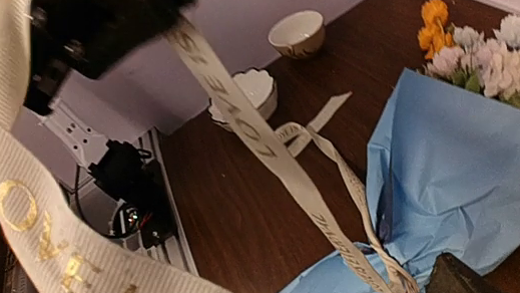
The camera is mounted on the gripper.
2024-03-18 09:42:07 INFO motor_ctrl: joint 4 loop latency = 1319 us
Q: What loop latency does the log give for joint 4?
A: 1319 us
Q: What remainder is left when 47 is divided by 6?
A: The remainder is 5, because 6 times 7 is 42.
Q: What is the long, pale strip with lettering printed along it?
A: A ribbon
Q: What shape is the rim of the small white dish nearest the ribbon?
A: Round with a scalloped edge
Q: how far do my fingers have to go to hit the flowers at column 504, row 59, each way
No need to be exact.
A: Right: 8 inches, up: 0 inches, forward: 9 inches.
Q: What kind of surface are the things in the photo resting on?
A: They are resting on a dark brown wooden surface.
